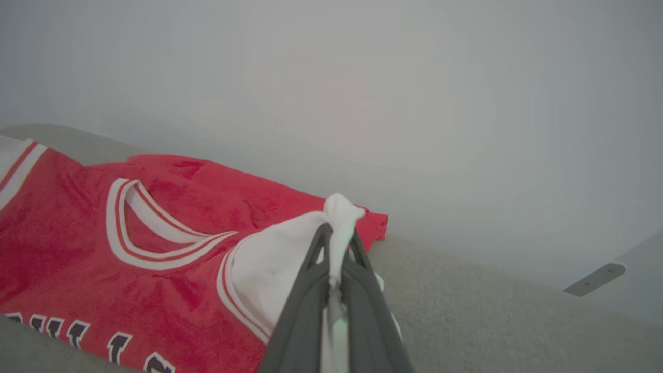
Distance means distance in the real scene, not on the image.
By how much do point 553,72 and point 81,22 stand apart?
2.229ft

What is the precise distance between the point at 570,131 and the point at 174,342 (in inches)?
17.75

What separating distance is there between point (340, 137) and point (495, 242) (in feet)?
1.047

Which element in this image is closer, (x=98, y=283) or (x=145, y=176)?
(x=98, y=283)

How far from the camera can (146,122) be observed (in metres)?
0.448

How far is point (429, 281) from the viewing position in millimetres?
269

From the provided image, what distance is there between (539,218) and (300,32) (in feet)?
1.404

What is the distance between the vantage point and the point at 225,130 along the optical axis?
411mm

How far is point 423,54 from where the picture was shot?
278 mm

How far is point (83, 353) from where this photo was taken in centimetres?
18.3

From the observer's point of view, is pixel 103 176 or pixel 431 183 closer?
pixel 103 176

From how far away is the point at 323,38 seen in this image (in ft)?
1.002

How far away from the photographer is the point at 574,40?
23.9 cm

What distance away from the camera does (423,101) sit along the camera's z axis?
311mm

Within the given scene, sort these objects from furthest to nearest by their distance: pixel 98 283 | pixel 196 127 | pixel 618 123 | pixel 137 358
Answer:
pixel 196 127
pixel 618 123
pixel 98 283
pixel 137 358

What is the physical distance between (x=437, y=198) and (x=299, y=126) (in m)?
0.239

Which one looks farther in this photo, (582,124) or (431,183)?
(431,183)

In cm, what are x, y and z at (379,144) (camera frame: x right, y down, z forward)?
(7.0, -5.7, 36.4)

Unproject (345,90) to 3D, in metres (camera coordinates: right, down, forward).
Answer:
(0.019, -0.118, 0.325)

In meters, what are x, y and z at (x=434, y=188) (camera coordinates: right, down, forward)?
(0.158, 0.006, 0.391)

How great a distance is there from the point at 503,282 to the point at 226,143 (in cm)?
42.9

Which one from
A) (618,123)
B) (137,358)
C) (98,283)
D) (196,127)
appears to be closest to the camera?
(137,358)

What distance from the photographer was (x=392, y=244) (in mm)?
300
